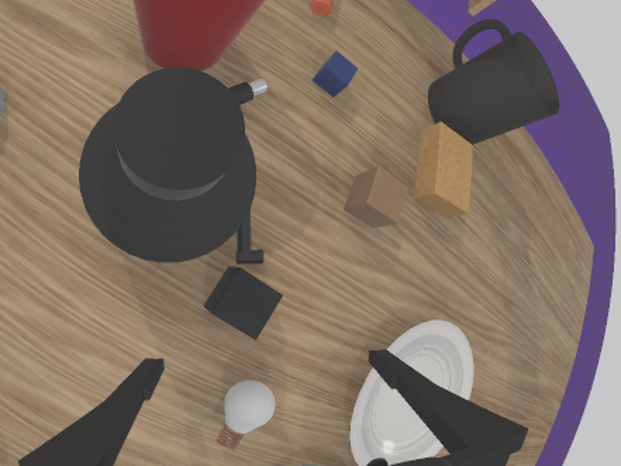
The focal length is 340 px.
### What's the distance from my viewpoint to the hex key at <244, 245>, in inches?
That's 7.8 in.

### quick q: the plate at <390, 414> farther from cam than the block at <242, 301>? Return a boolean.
true

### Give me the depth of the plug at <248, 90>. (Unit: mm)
200 mm or so.

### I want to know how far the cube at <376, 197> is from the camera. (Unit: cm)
It's roughly 21.8 cm from the lens.

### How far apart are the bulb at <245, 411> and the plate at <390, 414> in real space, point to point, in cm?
Just about 13.7 cm.

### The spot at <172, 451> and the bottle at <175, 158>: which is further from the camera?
The spot at <172, 451>.

